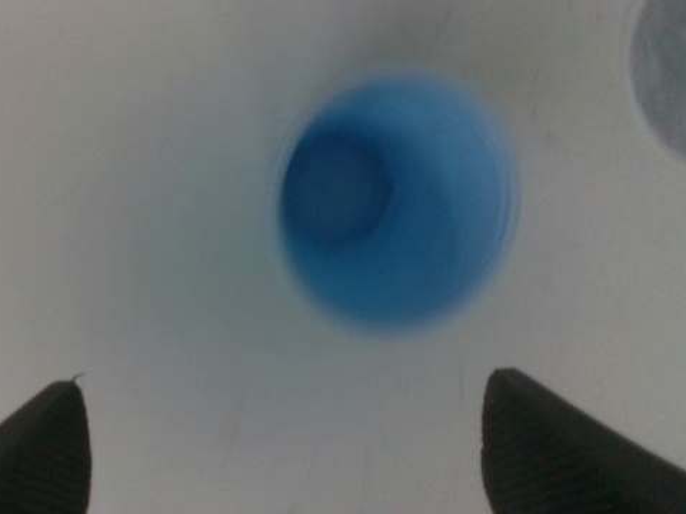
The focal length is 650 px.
Please find the distance between the cup at (393,202) and the gripper's fingertips. Reply in plain English.
Estimated at 5.4 inches.
